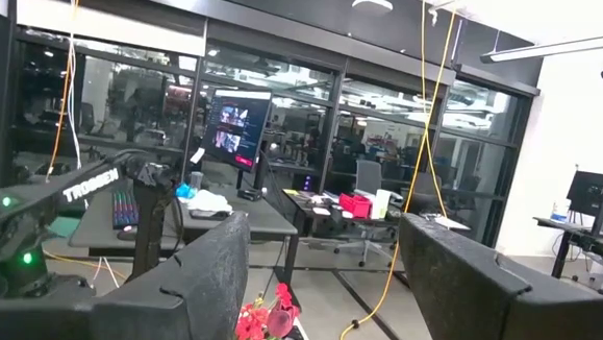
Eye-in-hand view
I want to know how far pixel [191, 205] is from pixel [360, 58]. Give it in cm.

I get 281 centimeters.

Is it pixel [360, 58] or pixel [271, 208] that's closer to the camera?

Looks like pixel [271, 208].

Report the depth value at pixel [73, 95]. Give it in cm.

Depth: 299 centimeters.

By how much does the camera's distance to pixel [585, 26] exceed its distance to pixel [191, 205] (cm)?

Something like 233 centimeters.

